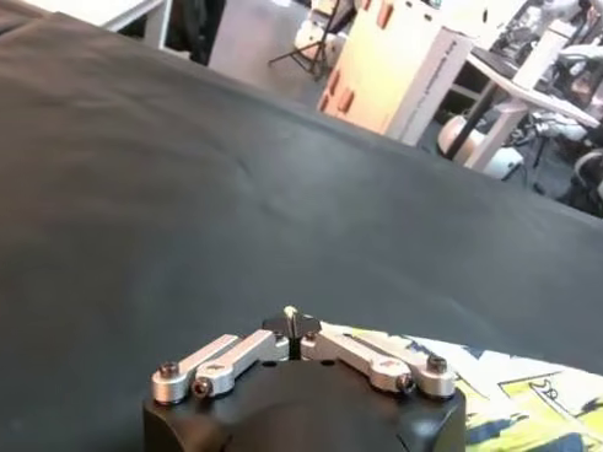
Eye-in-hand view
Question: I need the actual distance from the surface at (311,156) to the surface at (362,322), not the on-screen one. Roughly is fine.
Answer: 202 millimeters

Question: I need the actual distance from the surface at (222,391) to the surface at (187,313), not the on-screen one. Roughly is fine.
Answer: 78 millimeters

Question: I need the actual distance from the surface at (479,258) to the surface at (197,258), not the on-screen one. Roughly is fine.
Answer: 277 millimeters

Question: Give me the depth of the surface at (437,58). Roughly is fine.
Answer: 1081 millimeters

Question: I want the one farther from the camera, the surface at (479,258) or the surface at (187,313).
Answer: the surface at (479,258)

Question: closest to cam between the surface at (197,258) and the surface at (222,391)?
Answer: the surface at (222,391)

